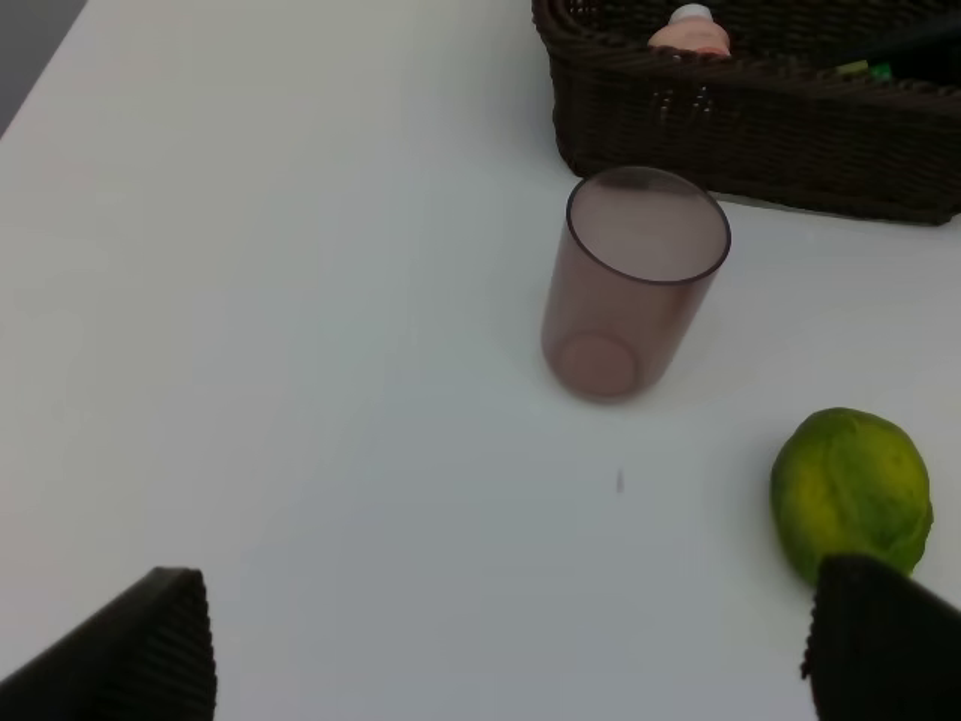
To slip past the dark brown basket @ (751, 122) without contact, should the gripper travel along the right or left part of the frame?
Answer:
Left
Which side of the green-yellow fruit @ (852, 487), left or right in the camera view, faces away from the mauve cup?
Answer:
Right
Sliding the mauve cup straight sideways in the image until it meets the green-yellow fruit @ (852, 487), which direction would it travel: right or left?
Answer:
Right
Does the right side of the frame lie nearer to the pink bottle @ (691, 30) than the left side does?
Answer:
Yes
Once the photo is flipped top to bottom, which side of the frame holds the dark brown basket @ (751, 122), left or right?
Answer:
Right
